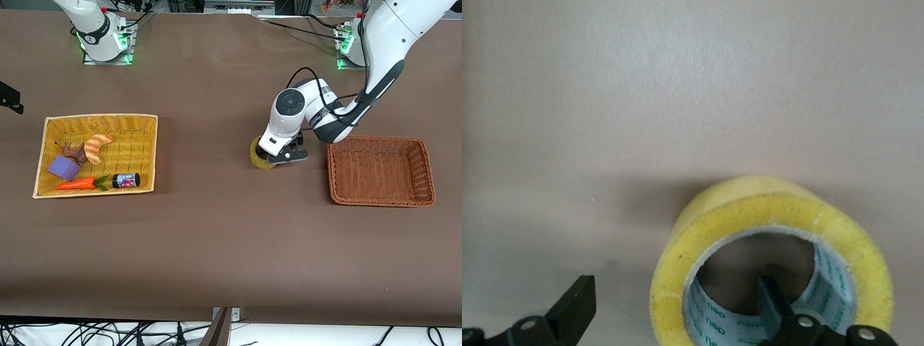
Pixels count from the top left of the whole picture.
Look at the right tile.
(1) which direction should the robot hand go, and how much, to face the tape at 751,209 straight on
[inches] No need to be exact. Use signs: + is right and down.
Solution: [+1, -2]
